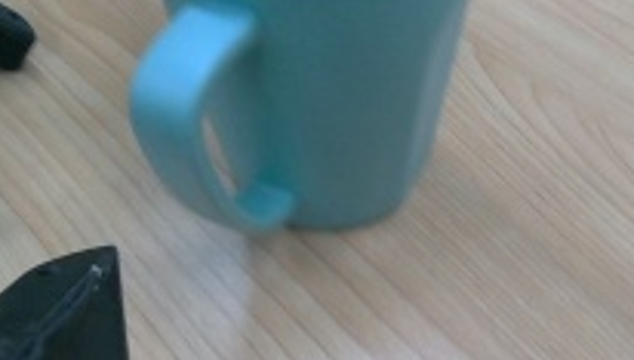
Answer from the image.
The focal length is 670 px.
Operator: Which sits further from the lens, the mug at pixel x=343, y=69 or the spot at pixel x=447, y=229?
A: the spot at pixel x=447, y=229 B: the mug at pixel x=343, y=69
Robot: A
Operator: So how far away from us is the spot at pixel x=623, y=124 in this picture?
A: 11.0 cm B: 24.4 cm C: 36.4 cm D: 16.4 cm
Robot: B
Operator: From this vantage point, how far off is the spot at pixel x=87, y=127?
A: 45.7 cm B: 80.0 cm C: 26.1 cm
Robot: C
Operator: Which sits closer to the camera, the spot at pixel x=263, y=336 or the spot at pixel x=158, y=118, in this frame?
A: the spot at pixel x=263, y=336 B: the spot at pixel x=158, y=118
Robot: B
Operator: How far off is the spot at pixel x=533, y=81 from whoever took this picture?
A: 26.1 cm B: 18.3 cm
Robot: A
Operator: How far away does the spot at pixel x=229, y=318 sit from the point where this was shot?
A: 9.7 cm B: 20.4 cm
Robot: B
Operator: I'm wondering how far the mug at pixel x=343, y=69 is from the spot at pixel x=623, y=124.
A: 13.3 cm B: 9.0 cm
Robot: A
